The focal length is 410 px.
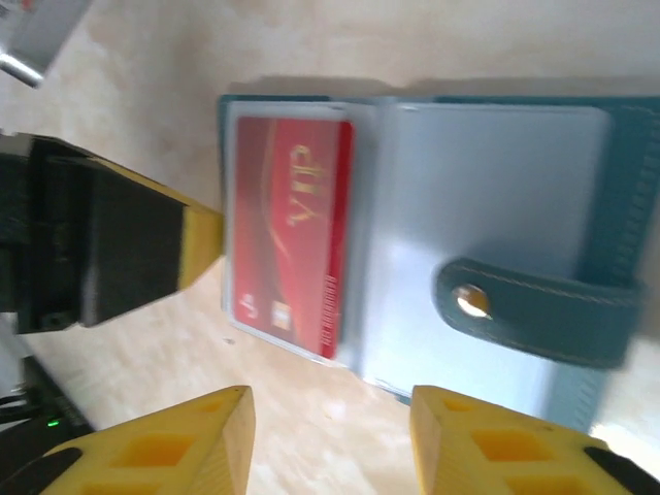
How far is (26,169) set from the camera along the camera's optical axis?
10.7cm

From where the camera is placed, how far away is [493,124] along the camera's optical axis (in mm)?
110

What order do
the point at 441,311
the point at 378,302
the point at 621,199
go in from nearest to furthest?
1. the point at 621,199
2. the point at 441,311
3. the point at 378,302

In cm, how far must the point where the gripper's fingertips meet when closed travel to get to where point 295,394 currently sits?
10.3

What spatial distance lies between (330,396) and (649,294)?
0.399ft

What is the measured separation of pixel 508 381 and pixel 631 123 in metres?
0.074

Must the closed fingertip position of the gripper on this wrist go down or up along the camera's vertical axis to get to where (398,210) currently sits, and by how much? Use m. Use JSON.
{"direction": "up", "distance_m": 0.048}

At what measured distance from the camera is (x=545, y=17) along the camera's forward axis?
106mm

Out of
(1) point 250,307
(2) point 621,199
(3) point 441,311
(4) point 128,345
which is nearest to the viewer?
(2) point 621,199

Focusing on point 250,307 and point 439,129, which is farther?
point 250,307

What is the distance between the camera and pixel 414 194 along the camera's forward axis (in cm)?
12.4

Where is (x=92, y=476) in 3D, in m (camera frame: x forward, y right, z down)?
(0.057, -0.034, 0.032)

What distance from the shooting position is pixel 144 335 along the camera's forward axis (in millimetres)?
267

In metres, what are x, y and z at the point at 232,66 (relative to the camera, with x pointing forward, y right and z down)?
(0.177, -0.043, -0.082)

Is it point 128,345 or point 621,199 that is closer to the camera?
point 621,199

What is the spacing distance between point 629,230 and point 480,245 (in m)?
0.035

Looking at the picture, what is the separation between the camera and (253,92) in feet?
0.566

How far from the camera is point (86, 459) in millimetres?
61

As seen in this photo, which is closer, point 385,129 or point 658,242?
point 658,242

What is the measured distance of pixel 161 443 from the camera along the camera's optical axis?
0.071 m

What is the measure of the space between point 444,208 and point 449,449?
0.231 feet

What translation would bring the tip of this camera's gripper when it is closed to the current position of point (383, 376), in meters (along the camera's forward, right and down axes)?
(0.050, 0.018, 0.009)

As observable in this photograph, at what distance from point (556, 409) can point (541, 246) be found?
0.157ft

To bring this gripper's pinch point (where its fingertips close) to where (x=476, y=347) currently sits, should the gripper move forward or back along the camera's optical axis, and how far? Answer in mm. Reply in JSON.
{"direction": "forward", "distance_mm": 28}

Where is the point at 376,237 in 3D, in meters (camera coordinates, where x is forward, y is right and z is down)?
(0.133, 0.015, -0.005)

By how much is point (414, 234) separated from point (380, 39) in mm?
67

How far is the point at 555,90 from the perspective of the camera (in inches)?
4.24
